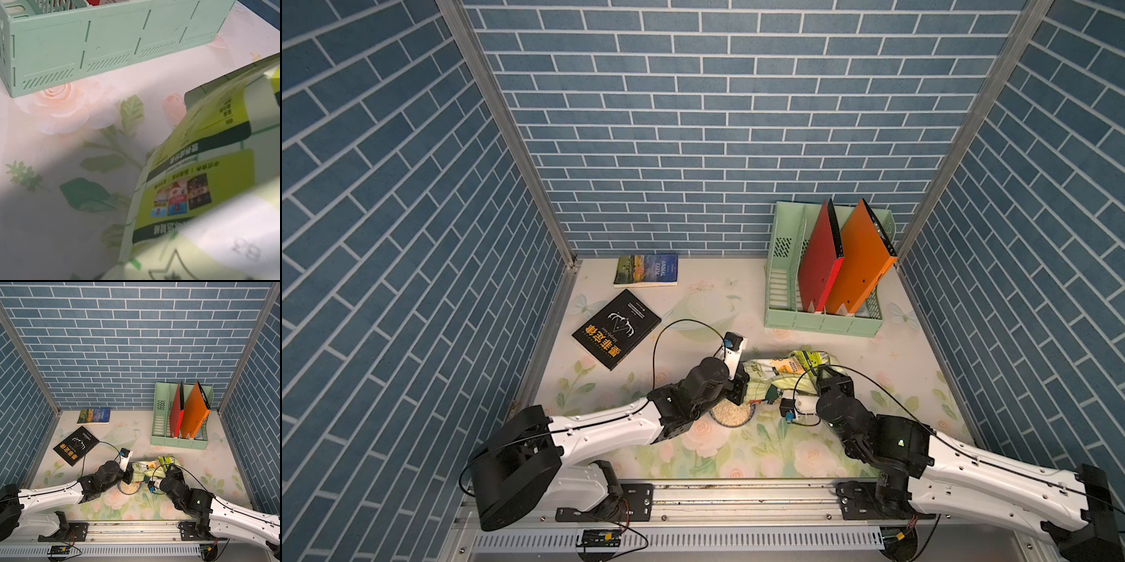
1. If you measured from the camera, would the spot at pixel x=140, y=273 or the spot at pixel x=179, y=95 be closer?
The spot at pixel x=140, y=273.
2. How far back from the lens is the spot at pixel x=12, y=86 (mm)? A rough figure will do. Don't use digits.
Two hundred ninety-three millimetres.
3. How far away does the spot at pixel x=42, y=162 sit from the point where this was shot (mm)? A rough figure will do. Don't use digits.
Two hundred seventy-five millimetres.
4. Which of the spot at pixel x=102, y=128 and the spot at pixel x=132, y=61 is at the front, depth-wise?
The spot at pixel x=102, y=128.
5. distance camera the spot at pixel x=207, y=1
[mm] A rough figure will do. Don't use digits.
Three hundred ninety-two millimetres.
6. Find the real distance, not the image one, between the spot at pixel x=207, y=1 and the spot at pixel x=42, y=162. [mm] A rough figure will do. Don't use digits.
Two hundred eighty-six millimetres.
